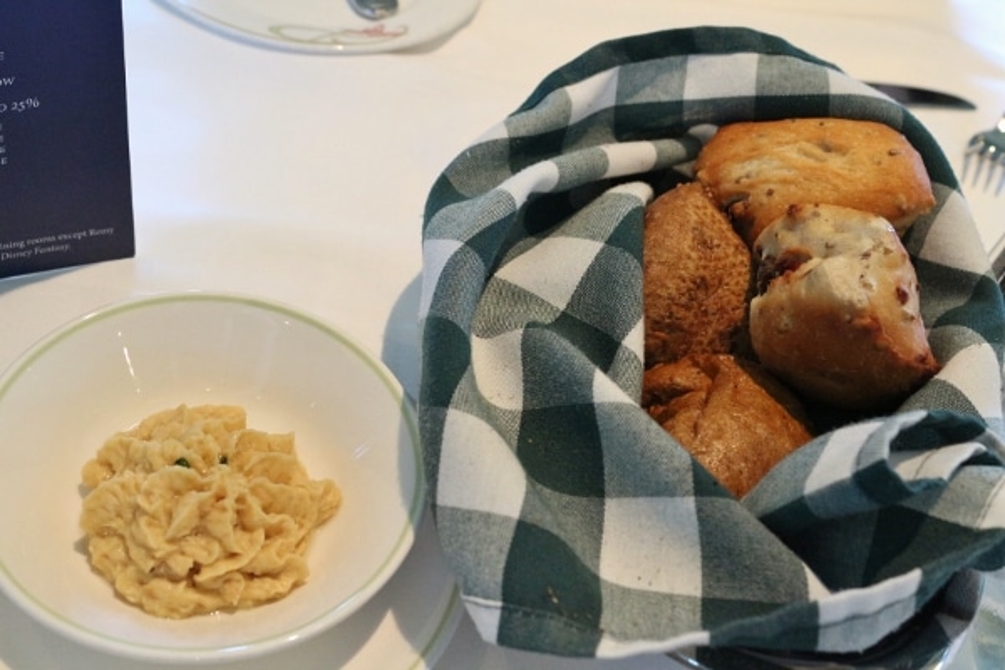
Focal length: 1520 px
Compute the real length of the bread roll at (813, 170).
About 8.5 cm.
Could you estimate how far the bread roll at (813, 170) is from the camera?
About 55.5 cm.
